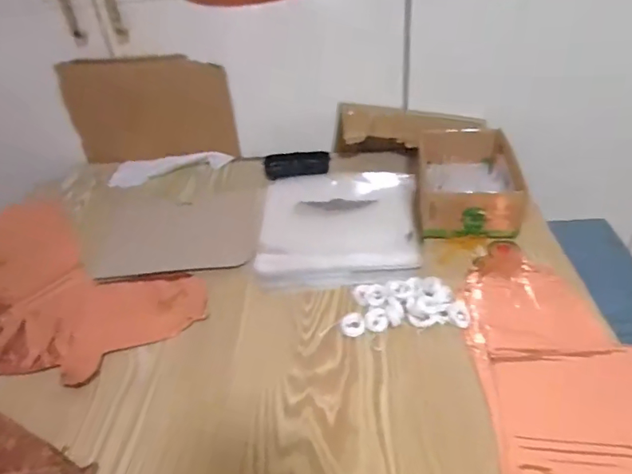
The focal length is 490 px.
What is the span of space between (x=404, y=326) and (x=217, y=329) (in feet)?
0.698

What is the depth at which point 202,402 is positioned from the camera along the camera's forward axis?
491 mm

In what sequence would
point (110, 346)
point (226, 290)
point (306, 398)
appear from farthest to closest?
point (226, 290) → point (110, 346) → point (306, 398)

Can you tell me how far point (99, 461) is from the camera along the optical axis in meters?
0.449

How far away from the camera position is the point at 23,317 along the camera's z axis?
608 mm

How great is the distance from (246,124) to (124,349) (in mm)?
468

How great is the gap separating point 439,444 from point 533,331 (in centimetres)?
16.7

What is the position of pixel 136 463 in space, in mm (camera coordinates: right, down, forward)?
(-163, 206, 446)

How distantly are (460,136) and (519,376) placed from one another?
40.9 cm

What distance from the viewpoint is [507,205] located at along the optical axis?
0.612m

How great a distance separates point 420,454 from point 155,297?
36.3 cm

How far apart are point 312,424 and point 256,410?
5.8cm

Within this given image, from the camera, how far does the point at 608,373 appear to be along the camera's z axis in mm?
460

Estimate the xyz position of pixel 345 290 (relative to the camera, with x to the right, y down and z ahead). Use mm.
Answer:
(37, 65, 602)

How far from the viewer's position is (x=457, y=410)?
0.455 meters

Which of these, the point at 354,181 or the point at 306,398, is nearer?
the point at 306,398

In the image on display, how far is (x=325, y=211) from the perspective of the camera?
0.710 m

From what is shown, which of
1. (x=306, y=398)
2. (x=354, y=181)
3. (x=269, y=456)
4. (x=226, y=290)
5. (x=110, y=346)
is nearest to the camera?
(x=269, y=456)

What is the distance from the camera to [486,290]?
574mm

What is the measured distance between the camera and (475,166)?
0.750 m

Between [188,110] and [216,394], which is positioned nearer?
[216,394]

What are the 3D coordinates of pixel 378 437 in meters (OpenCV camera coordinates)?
(0.057, 0.182, 0.443)

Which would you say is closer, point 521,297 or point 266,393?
point 266,393
